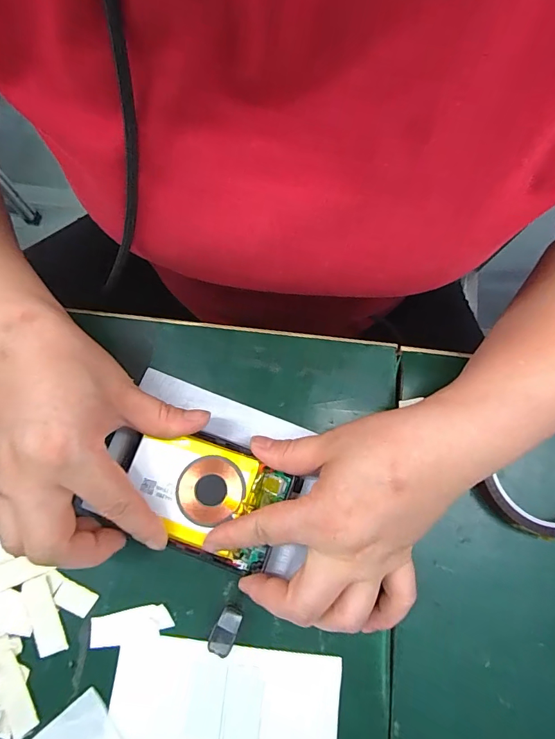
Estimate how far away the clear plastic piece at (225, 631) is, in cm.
23.3
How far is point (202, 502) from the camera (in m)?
0.243
